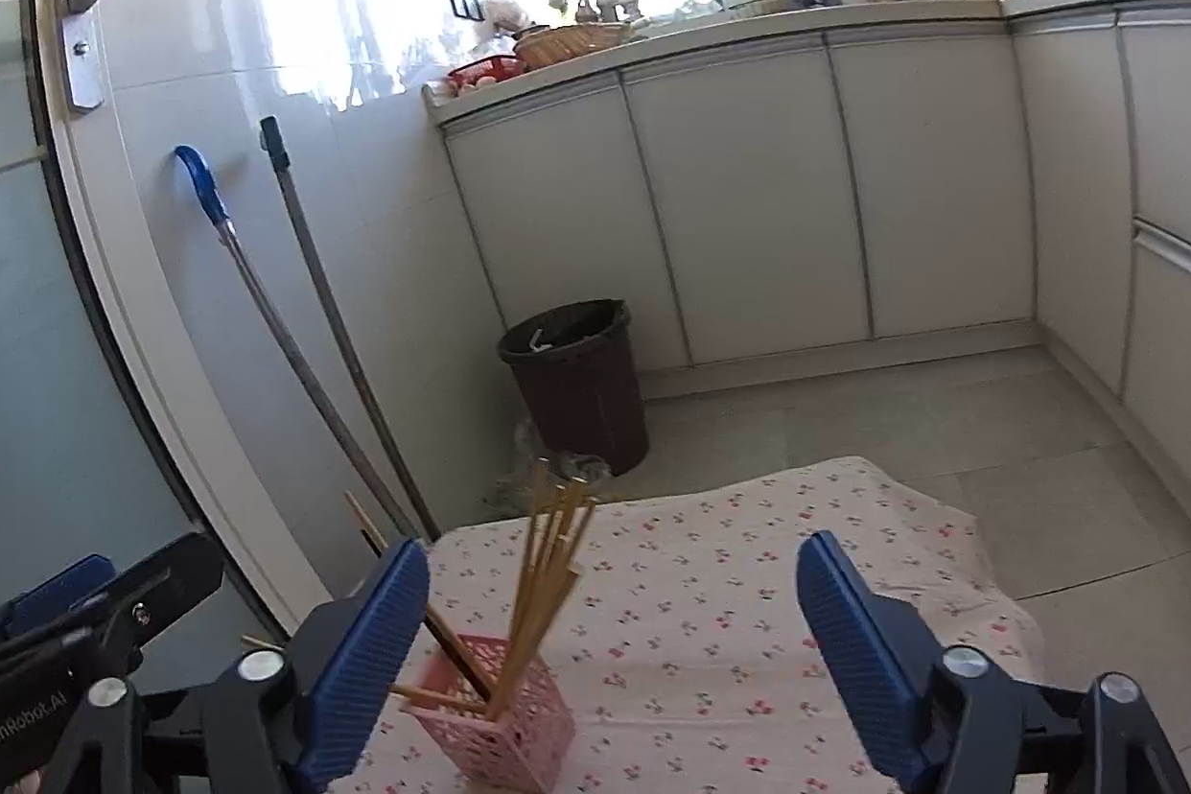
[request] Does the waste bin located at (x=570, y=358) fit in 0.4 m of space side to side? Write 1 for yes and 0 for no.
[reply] 1
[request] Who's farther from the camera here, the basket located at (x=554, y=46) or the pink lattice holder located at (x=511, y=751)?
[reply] basket
